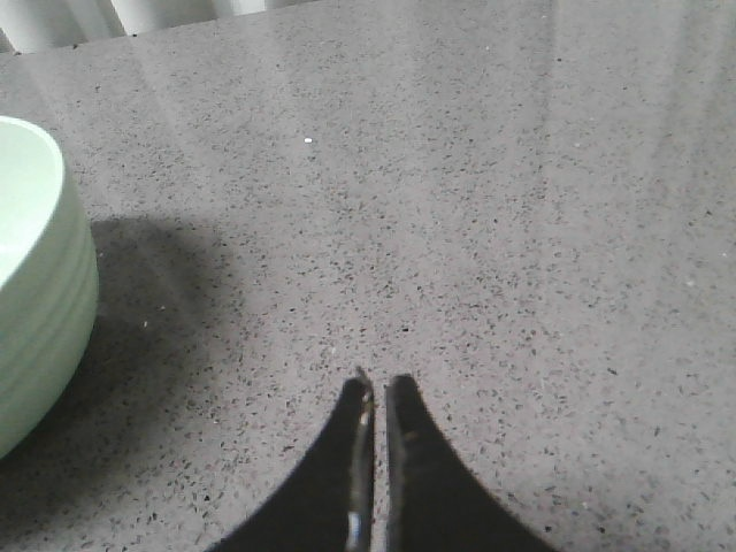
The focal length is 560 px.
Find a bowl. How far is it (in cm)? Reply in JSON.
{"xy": [47, 247], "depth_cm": 19.9}
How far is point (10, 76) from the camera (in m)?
0.55
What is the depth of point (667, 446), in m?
0.20
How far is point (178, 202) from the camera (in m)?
0.36
